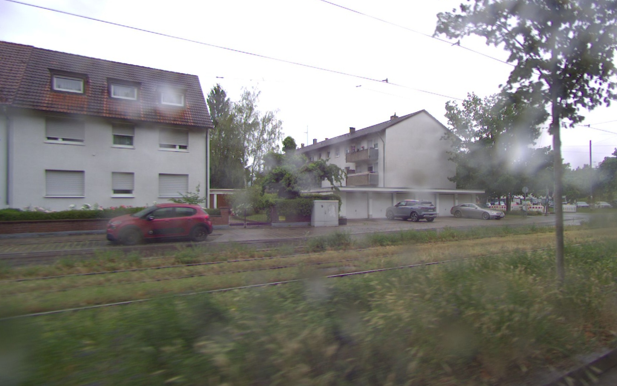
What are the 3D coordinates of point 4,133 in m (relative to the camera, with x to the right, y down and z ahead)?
(-15.77, -2.98, 18.81)

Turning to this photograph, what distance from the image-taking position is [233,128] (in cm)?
4012

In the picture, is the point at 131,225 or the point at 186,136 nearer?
the point at 131,225

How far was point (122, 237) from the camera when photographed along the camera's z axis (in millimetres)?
13474

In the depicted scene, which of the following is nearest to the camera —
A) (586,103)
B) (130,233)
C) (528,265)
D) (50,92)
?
(586,103)

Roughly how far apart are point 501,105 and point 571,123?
0.90 metres

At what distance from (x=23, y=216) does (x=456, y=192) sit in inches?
1329

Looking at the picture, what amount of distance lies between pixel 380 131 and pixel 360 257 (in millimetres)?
31317

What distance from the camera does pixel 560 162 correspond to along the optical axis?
2029 inches

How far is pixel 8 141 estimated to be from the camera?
18.9 metres

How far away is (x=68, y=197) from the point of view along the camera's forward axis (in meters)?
20.0

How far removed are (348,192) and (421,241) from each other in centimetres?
1684

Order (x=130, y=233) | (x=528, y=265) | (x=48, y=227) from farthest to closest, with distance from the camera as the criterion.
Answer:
(x=48, y=227), (x=130, y=233), (x=528, y=265)

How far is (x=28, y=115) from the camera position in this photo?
63.1 ft

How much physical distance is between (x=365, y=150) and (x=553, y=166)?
34.2m

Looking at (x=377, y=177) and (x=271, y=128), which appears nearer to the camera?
(x=377, y=177)

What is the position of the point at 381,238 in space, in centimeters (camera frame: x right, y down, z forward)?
(276, 163, 1297)

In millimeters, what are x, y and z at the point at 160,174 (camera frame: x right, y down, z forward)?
(-9305, -1109, 22375)

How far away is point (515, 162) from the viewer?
35275 millimetres

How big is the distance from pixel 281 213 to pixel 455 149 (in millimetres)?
24091

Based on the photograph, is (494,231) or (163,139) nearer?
(494,231)

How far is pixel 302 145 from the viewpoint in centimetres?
6529

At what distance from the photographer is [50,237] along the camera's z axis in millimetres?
13986
